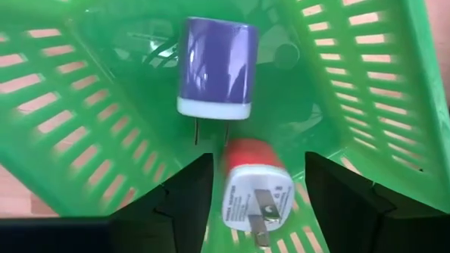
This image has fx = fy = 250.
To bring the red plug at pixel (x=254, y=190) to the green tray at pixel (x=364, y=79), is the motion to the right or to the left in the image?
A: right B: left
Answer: A
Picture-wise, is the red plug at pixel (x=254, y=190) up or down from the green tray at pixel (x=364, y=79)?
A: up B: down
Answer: B
